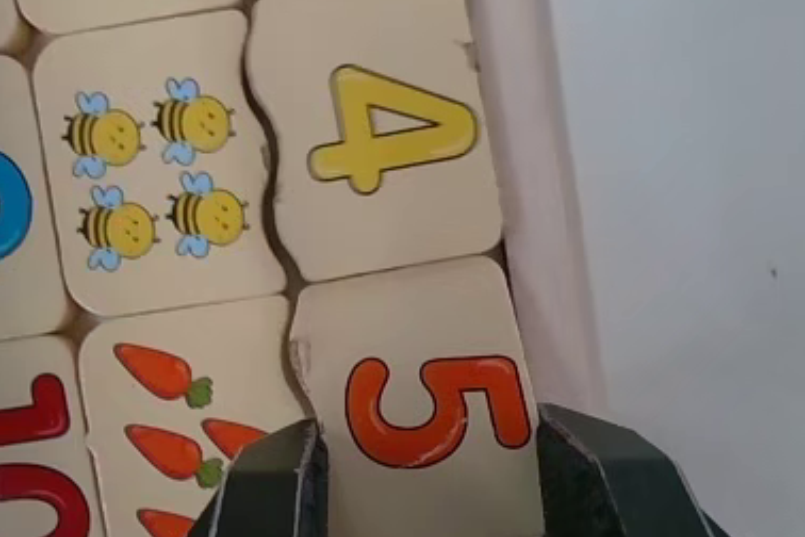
Looking through the camera, the tile @ (154,137) is about 10 centimetres away.
Edge to edge, the tile @ (154,137) spans 3 centimetres.
